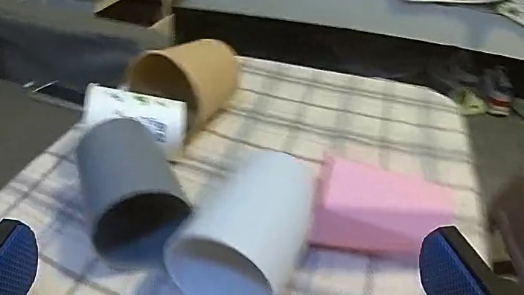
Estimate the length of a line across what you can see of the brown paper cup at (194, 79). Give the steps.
True size: about 8.3 cm
Edge pixels: (157, 50), (225, 103)
Size in the image = sqrt((225 - 157)^2 + (103 - 50)^2) = 86 px
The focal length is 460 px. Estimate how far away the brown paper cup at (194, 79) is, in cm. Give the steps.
Depth = focal length * true size / size in the image = 460 * 8.3 / 86 = 44.4 cm
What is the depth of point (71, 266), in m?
0.292
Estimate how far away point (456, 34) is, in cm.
134.8
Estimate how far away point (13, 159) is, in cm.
71.7
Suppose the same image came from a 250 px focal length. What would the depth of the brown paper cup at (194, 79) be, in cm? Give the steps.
Depth = focal length * true size / size in the image = 250 * 8.3 / 86 = 24.1 cm
